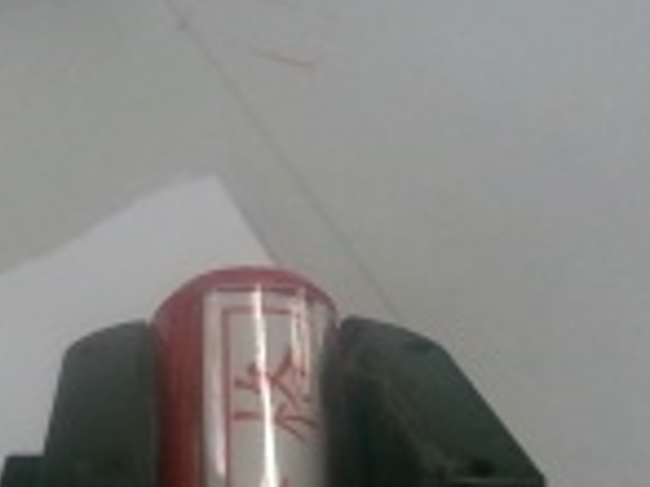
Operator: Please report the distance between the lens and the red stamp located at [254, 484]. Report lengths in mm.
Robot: 86
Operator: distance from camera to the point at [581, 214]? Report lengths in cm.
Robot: 26.1
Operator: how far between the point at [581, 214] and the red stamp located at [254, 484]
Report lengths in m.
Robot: 0.190
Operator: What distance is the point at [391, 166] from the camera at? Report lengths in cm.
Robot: 26.6
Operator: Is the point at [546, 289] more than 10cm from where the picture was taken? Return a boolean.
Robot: true
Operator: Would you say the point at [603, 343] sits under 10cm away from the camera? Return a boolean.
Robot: false
